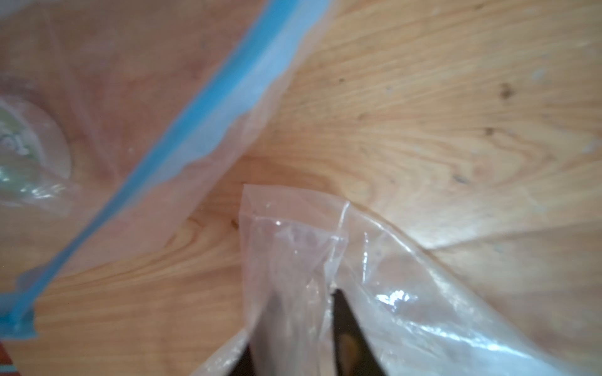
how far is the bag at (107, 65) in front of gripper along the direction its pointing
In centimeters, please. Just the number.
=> 3.9
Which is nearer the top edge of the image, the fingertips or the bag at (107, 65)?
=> the bag at (107, 65)
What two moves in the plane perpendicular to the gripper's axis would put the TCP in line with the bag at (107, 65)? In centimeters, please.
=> left 8.4, up 8.9
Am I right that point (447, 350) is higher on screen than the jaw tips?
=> no
